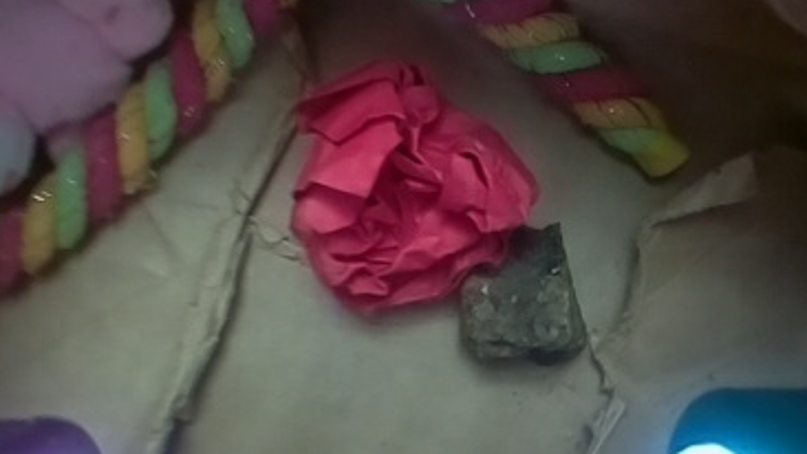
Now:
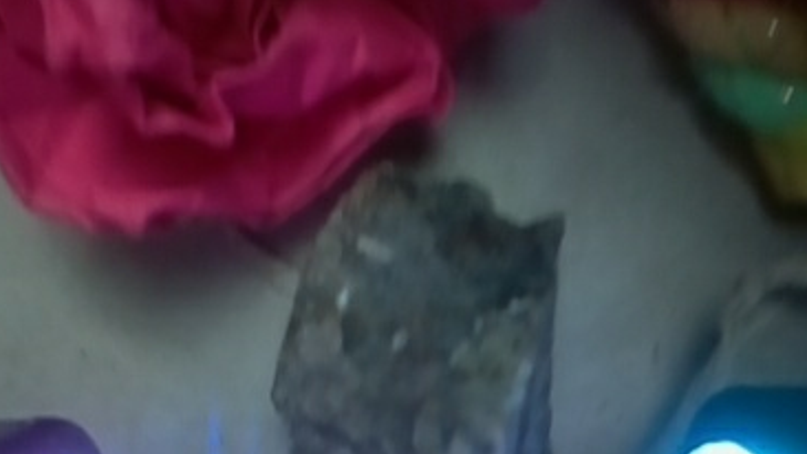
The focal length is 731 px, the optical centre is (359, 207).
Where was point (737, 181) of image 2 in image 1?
[629, 172]
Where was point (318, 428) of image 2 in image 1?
[494, 343]
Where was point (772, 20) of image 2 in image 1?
[621, 106]
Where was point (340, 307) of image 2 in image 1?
[485, 293]
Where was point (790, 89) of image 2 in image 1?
[638, 132]
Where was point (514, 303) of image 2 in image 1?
[553, 269]
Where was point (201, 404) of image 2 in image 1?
[420, 357]
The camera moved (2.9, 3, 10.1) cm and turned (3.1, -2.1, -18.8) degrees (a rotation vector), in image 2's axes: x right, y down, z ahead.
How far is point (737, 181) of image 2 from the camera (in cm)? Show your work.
In image 1: (629, 172)
Lens distortion: small
Corrected for the turn = (629, 172) rotated by (-3.1, 2.1, 18.8) degrees = (650, 305)
Disparity in y = 305 - 181 = 124 px
Pixels from centre = 305 - 207 = 98 px
Depth = (focal length * move down - pixels from centre * move ahead) / disparity = (731 * 3 - 98 * 10.1) / 124 = (2193 - 989.8) / 124 = 1203.2 / 124 = 9.7 cm
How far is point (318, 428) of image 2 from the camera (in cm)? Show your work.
In image 1: (494, 343)
Lens distortion: small
Corrected for the turn = (494, 343) rotated by (-3.1, 2.1, 18.8) degrees = (465, 426)
Disparity in x = 465 - 318 = 147 px
Pixels from centre = 465 - 359 = 106 px
Depth = (focal length * move right - pixels from centre * move ahead) / disparity = (731 * 2.9 - 106 * 10.1) / 147 = (2119.9 - 1070.6) / 147 = 1049.3 / 147 = 7.1 cm
